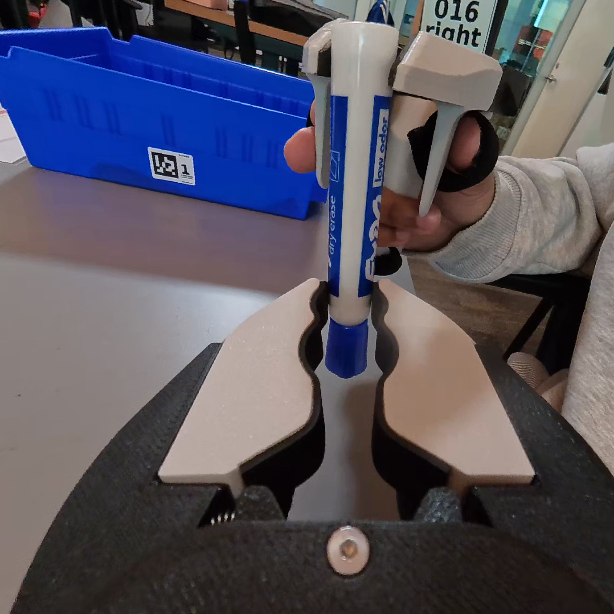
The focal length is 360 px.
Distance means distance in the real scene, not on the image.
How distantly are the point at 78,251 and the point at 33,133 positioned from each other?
5.92 inches

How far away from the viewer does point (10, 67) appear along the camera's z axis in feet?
1.05

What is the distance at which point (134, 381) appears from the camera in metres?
0.21

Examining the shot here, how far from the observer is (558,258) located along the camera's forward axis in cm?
30.3

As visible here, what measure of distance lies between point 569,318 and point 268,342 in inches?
14.18

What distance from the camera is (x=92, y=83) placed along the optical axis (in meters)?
0.32

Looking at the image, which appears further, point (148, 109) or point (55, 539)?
point (148, 109)

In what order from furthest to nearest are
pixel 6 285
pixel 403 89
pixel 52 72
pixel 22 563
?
pixel 52 72, pixel 6 285, pixel 22 563, pixel 403 89

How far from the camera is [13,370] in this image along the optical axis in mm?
209

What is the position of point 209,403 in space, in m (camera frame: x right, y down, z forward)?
(-0.020, 0.021, 0.081)

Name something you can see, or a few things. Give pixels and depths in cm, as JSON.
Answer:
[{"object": "grey table", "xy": [89, 272], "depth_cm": 27.8}, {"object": "marker", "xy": [350, 179], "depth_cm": 10.7}, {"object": "ribbed blue plastic bin", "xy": [149, 100], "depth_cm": 32.4}]

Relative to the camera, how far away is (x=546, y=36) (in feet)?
11.77

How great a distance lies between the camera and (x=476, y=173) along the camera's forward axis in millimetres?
151

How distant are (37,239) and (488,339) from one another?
147.1 centimetres

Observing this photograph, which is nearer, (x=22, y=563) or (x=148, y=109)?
(x=22, y=563)

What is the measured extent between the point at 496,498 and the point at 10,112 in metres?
0.45

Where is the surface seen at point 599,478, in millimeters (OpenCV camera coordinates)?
(51, 30, 56)

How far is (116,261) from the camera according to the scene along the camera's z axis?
0.959ft
